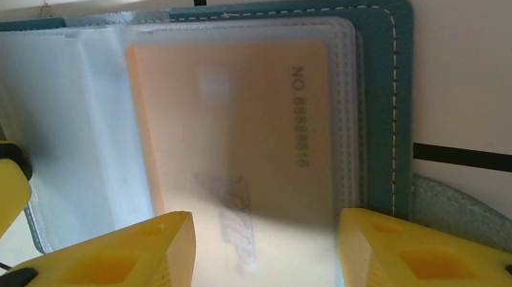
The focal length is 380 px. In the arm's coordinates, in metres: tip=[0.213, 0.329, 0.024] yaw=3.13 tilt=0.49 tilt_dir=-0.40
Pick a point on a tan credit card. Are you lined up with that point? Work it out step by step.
Tan credit card: pixel (233, 115)
Spot straight below the gripper: (274, 219)
Error right in the image ≈ -0.010 m
Error up in the image ≈ 0.028 m
Image right, in the arm's axes = (cos(yaw), sin(yaw)) = (cos(3.13), sin(3.13)) = (-1.000, 0.012)
Image up, in the arm's axes = (-sin(yaw), cos(yaw)) = (-0.012, -1.000)
Move = error right × image right + error up × image up = -0.010 × (-1.000, 0.012) + 0.028 × (-0.012, -1.000) = (0.010, -0.028) m
New position = tip + move = (0.213, 0.329) + (0.010, -0.028) = (0.223, 0.301) m
Length of the move = √(0.010² + (-0.028)²) = 0.030 m
Lined up (within 0.02 m)? 0.030 ≥ 0.02, so no
